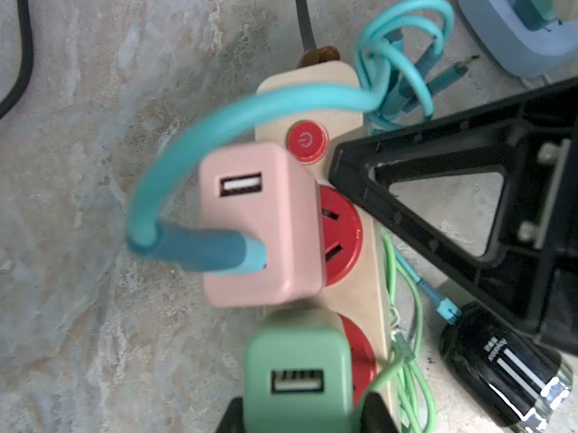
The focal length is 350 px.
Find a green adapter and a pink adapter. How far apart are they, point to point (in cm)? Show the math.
Green adapter: at (299, 422), depth ≈ 7.9 cm
Pink adapter: at (257, 188), depth ≈ 9.8 cm
Difference in the image plane ≈ 5.1 cm
Depth difference = 9.8 - 7.9 = 1.9 cm
Total distance = sqrt(difference in the image plane^2 + depth difference^2) = sqrt(5.1^2 + 1.9^2) = 5.4 cm
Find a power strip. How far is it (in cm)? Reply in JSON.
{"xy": [310, 132], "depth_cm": 13.8}
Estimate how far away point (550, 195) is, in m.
0.092
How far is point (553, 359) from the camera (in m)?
0.208
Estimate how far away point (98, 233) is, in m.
0.248
